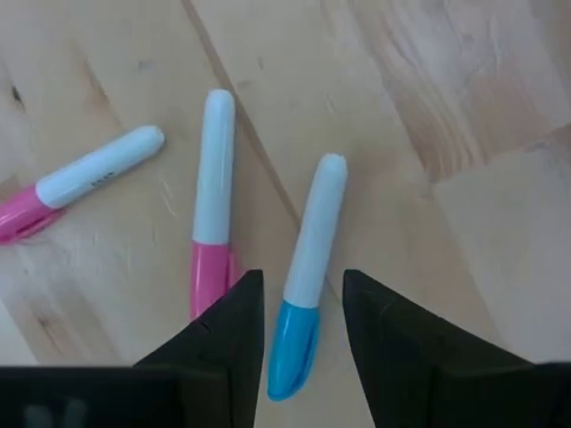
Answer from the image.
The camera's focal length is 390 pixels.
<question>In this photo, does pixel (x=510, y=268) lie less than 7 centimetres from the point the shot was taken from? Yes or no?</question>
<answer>no</answer>
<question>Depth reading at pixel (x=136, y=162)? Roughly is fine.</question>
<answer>13 centimetres</answer>
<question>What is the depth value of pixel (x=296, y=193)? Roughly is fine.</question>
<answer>13 centimetres</answer>
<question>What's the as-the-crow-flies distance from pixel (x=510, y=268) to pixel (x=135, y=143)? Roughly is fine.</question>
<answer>13 centimetres</answer>
